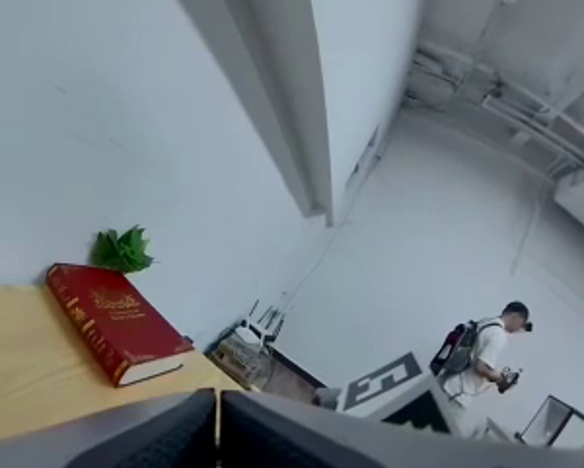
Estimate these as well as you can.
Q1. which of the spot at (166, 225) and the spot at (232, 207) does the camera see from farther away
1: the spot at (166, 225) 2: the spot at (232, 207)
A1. 2

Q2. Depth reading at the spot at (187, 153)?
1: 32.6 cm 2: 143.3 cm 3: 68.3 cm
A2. 3

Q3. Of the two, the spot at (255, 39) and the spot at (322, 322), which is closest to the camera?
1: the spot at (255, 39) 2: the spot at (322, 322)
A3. 1

